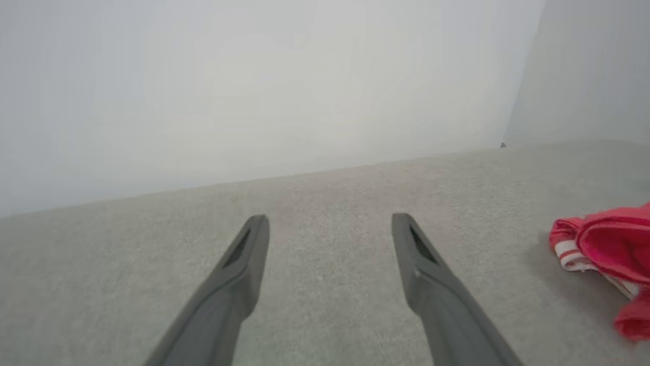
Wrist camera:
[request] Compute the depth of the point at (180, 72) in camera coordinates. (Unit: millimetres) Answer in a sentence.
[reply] The camera is separated from the point at (180, 72) by 429 mm.
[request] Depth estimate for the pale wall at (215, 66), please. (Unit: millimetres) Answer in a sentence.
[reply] The pale wall at (215, 66) has a depth from the camera of 440 mm.
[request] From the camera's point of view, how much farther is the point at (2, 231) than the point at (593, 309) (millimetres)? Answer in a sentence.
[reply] The depth of the point at (2, 231) minus the depth of the point at (593, 309) comes out to 101 mm.
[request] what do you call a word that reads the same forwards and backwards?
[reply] It's called a palindrome.
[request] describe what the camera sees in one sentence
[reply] Two dark gripper fingers reach over a plain grey surface with pale walls behind it, and some crumpled red fabric with a white striped part sits at the right edge.
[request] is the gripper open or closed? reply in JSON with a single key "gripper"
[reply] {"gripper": "open"}
